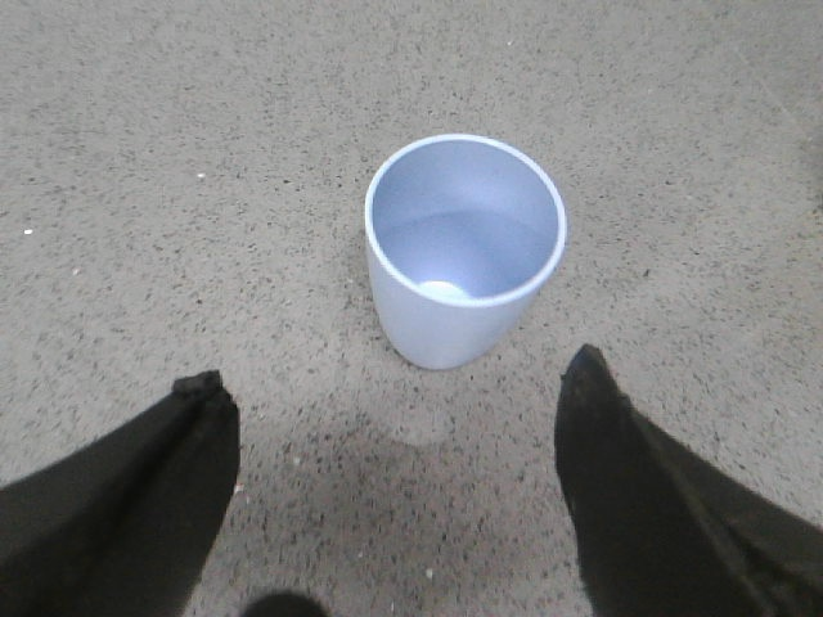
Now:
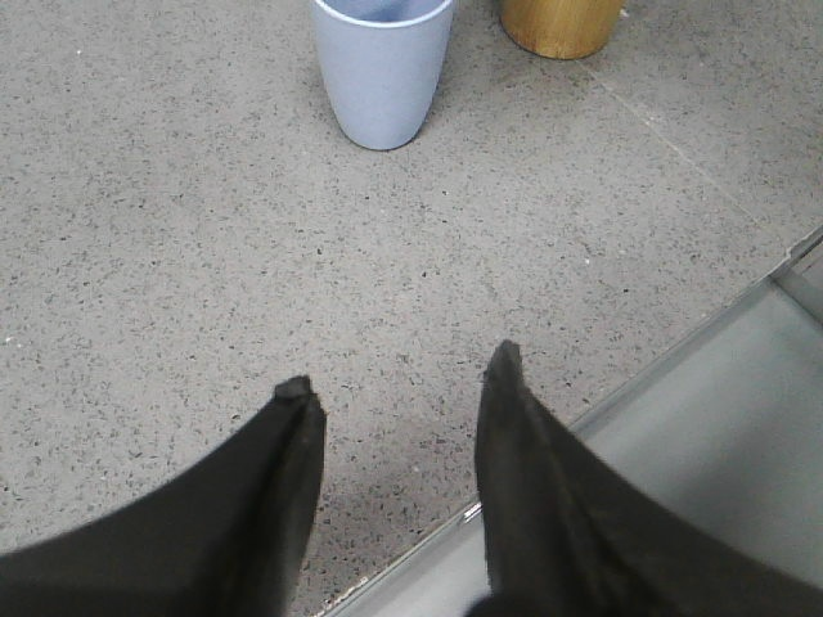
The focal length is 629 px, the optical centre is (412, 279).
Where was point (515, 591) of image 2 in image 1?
on the gripper
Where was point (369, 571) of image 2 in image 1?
out of view
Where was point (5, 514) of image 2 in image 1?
out of view
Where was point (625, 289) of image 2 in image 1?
out of view
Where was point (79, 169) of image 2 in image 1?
[338, 285]
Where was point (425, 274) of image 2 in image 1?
hidden
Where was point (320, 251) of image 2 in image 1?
hidden
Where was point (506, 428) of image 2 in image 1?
on the gripper
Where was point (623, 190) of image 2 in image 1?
out of view
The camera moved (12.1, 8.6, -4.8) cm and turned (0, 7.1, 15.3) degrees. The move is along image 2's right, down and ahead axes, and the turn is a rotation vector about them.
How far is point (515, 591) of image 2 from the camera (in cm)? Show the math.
Same point in image 1: it moves with the camera, so can't triangulate
Depth by eye ~ 9.5 cm
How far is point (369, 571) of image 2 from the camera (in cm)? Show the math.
Same point in image 1: out of view, so can't triangulate
Depth by eye ~ 28.3 cm
